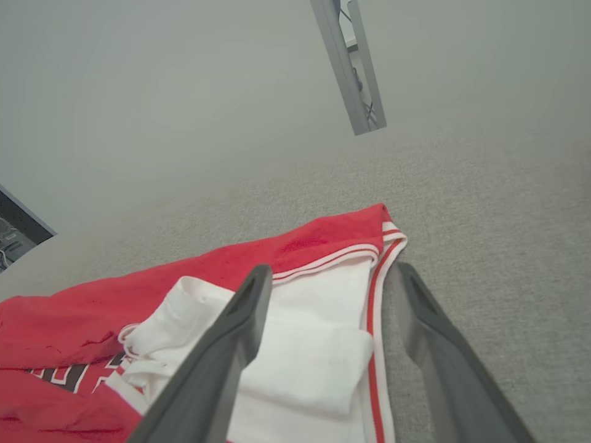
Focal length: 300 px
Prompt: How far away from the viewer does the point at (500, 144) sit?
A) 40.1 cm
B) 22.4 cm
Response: B) 22.4 cm

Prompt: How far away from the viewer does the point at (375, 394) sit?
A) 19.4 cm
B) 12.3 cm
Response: B) 12.3 cm

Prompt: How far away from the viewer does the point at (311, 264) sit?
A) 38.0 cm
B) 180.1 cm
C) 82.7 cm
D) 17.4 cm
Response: D) 17.4 cm

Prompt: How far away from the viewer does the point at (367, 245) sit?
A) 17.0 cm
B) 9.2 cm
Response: A) 17.0 cm

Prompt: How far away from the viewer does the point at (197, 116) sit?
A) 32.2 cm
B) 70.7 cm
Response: B) 70.7 cm

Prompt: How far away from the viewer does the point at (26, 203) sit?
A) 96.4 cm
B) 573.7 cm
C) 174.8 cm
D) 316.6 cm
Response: A) 96.4 cm

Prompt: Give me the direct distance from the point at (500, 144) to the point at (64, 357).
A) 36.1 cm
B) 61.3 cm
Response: A) 36.1 cm

